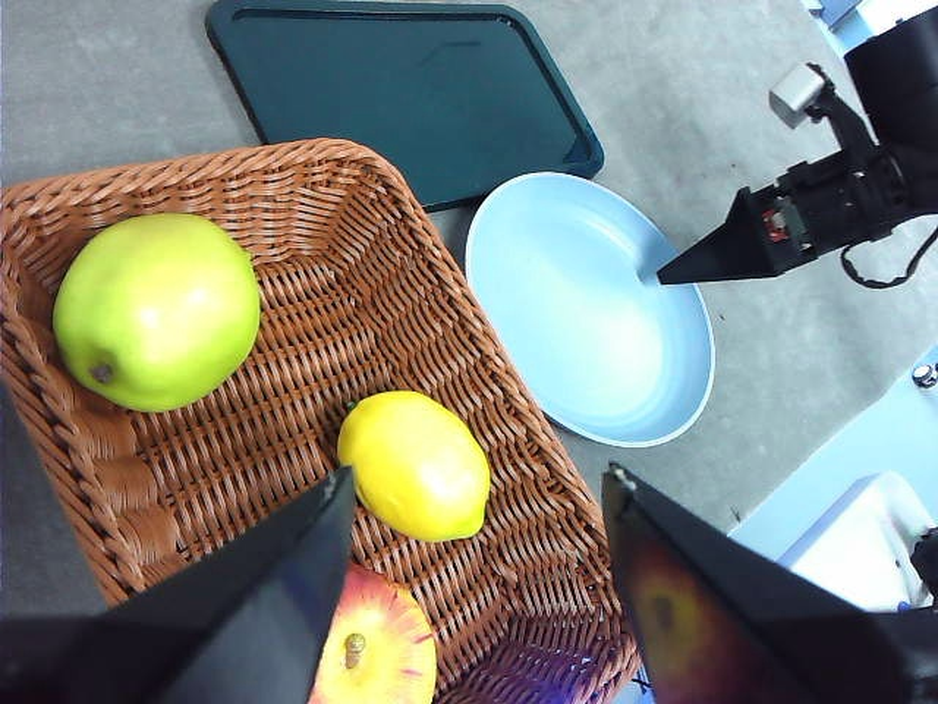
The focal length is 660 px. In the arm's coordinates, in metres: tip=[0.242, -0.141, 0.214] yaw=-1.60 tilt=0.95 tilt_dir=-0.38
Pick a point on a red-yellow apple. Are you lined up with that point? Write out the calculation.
Red-yellow apple: at (374, 653)
Spot straight below the gripper: (274, 622)
Offset right in the image ≈ 0.024 m
Offset up in the image ≈ -0.018 m
Image right, in the arm's axes = (cos(yaw), sin(yaw)) = (cos(-1.60), sin(-1.60)) = (-0.029, -1.000)
Image up, in the arm's axes = (-sin(yaw), cos(yaw)) = (1.000, -0.029)
Move = offset right · image right + offset up · image up = 0.024 · (-0.029, -1.000) + (-0.018) · (1.000, -0.029) = (-0.019, -0.023) m
Target = tip + move = (0.242, -0.141) + (-0.019, -0.023) = (0.223, -0.164) m
Length of the move = √((-0.019)² + (-0.023)²) = 0.030 m
Lined up (within 0.02 m)? 0.030 ≥ 0.02, so no
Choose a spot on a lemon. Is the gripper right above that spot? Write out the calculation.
Lemon: at (415, 464)
Spot straight below the gripper: (274, 622)
Offset right in the image ≈ 0.037 m
Offset up in the image ≈ 0.056 m
Image right, in the arm's axes = (cos(yaw), sin(yaw)) = (cos(-1.60), sin(-1.60)) = (-0.029, -1.000)
Image up, in the arm's axes = (-sin(yaw), cos(yaw)) = (1.000, -0.029)
Move = offset right · image right + offset up · image up = 0.037 · (-0.029, -1.000) + 0.056 · (1.000, -0.029) = (0.055, -0.039) m
Target = tip + move = (0.242, -0.141) + (0.055, -0.039) = (0.297, -0.180) m
Length of the move = √(0.055² + (-0.039)²) = 0.067 m
Lined up (within 0.02 m)? 0.067 ≥ 0.02, so no
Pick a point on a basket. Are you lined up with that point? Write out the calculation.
Basket: at (365, 279)
Spot straight below the gripper: (274, 622)
Offset right in the image ≈ 0.018 m
Offset up in the image ≈ 0.175 m
Image right, in the arm's axes = (cos(yaw), sin(yaw)) = (cos(-1.60), sin(-1.60)) = (-0.029, -1.000)
Image up, in the arm's axes = (-sin(yaw), cos(yaw)) = (1.000, -0.029)
Move = offset right · image right + offset up · image up = 0.018 · (-0.029, -1.000) + 0.175 · (1.000, -0.029) = (0.174, -0.023) m
Target = tip + move = (0.242, -0.141) + (0.174, -0.023) = (0.416, -0.164) m
Length of the move = √(0.174² + (-0.023)²) = 0.176 m
Lined up (within 0.02 m)? 0.176 ≥ 0.02, so no
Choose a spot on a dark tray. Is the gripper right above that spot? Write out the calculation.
Dark tray: at (402, 88)
Spot straight below the gripper: (274, 622)
Offset right in the image ≈ 0.033 m
Offset up in the image ≈ 0.347 m
Image right, in the arm's axes = (cos(yaw), sin(yaw)) = (cos(-1.60), sin(-1.60)) = (-0.029, -1.000)
Image up, in the arm's axes = (-sin(yaw), cos(yaw)) = (1.000, -0.029)
Move = offset right · image right + offset up · image up = 0.033 · (-0.029, -1.000) + 0.347 · (1.000, -0.029) = (0.346, -0.043) m
Target = tip + move = (0.242, -0.141) + (0.346, -0.043) = (0.588, -0.184) m
Length of the move = √(0.346² + (-0.043)²) = 0.349 m
Lined up (within 0.02 m)? 0.349 ≥ 0.02, so no
